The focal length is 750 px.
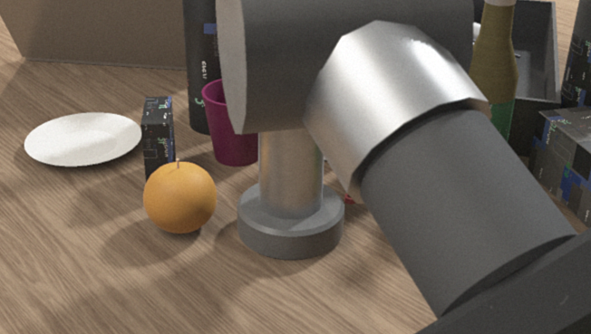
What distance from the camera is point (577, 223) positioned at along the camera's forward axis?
0.804 m

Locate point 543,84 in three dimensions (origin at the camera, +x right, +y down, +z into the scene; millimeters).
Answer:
(359, -120, 1111)

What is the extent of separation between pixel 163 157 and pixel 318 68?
0.551 metres

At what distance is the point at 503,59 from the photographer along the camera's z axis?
2.531 ft

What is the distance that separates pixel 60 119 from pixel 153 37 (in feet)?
0.666

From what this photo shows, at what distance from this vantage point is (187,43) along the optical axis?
920 millimetres

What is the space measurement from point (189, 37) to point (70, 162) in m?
0.207

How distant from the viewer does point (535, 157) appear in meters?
0.878

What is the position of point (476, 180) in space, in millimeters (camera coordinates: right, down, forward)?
(60, 5, 255)

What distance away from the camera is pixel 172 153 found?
0.840m

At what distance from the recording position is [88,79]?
43.92 inches

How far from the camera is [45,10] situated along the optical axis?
107.0cm

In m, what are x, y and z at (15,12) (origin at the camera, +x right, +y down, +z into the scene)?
(-0.407, -0.226, 1.081)

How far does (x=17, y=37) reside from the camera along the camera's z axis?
113.1cm

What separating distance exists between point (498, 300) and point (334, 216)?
50.3 centimetres

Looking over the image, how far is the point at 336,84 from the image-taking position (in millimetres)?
281
